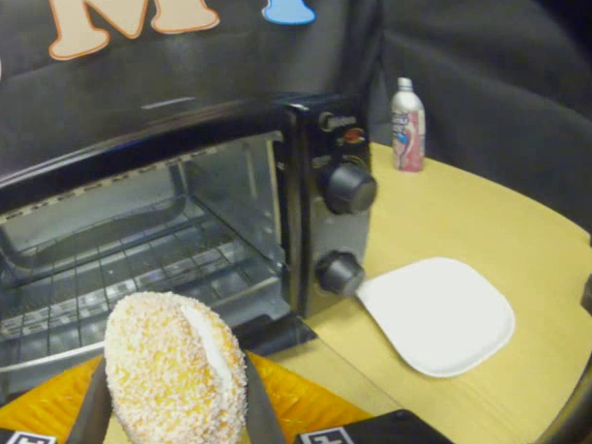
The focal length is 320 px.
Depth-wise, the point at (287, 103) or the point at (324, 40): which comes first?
point at (287, 103)
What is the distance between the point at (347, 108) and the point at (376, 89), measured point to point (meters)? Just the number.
0.816
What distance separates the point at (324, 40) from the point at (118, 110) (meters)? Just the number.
0.543
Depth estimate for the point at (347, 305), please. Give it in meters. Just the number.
0.288
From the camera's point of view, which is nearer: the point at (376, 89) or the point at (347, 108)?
point at (347, 108)
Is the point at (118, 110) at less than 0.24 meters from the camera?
no
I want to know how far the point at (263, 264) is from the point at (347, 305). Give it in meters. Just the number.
0.103
